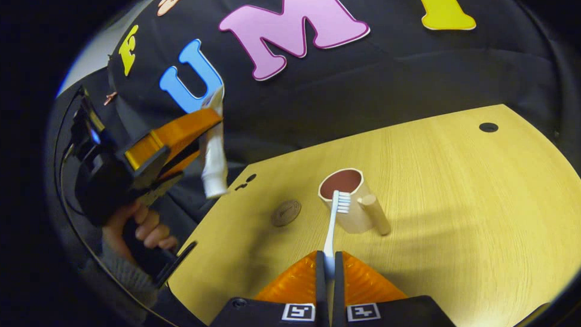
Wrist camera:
[request] Point (410, 71) closer than 70 centimeters to the lens?
[reply] yes
[request] Camera distance of point (349, 119)?
[reply] 57.3 centimeters
[request] How far away does point (376, 224) sit from the point where this was shot?
[reply] 23.8 centimeters
[request] Is point (376, 30) at less than 80 centimeters from the camera?
[reply] yes
